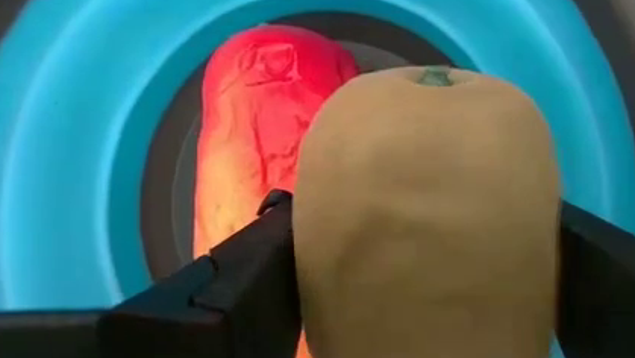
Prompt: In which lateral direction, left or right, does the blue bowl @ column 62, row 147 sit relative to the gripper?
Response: left

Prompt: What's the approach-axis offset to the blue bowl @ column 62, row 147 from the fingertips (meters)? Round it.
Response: 0.05 m

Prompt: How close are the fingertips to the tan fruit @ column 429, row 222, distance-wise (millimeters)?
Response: 39 mm

